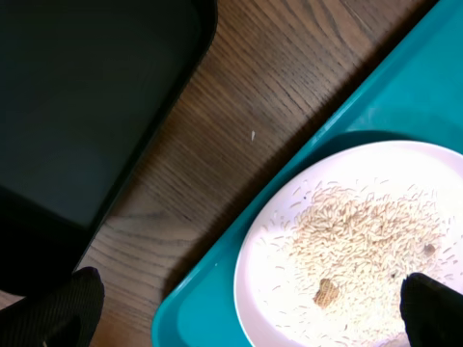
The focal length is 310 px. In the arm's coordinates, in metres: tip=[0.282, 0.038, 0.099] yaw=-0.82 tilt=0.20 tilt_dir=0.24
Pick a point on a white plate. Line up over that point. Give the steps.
White plate: at (401, 163)
Where the gripper would land: (236, 179)
Gap right in the image ≈ 0.102 m
Gap up in the image ≈ 0.013 m
Image right, in the arm's axes = (cos(yaw), sin(yaw)) = (cos(-0.82), sin(-0.82)) = (0.682, -0.731)
Image up, in the arm's axes = (-sin(yaw), cos(yaw)) = (0.731, 0.682)
Move = gap right × image right + gap up × image up = 0.102 × (0.682, -0.731) + 0.013 × (0.731, 0.682) = (0.079, -0.066) m
Goal = tip + move = (0.282, 0.038) + (0.079, -0.066) = (0.361, -0.028) m
Distance to move = √(0.079² + (-0.066)²) = 0.103 m
Lined up to begin with (within 0.02 m)? 0.103 ≥ 0.02, so no
